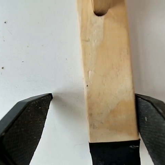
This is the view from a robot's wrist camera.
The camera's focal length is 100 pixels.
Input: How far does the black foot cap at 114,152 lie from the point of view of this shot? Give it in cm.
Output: The black foot cap at 114,152 sits about 7.6 cm away.
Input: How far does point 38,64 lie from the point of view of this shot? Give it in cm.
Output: Point 38,64 sits about 10.6 cm away.
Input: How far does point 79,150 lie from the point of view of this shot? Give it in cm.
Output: Point 79,150 sits about 10.0 cm away.
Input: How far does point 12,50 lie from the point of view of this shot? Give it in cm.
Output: Point 12,50 sits about 10.8 cm away.
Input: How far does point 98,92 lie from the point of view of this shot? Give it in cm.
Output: Point 98,92 sits about 7.8 cm away.
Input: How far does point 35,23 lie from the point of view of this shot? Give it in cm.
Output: Point 35,23 sits about 10.7 cm away.
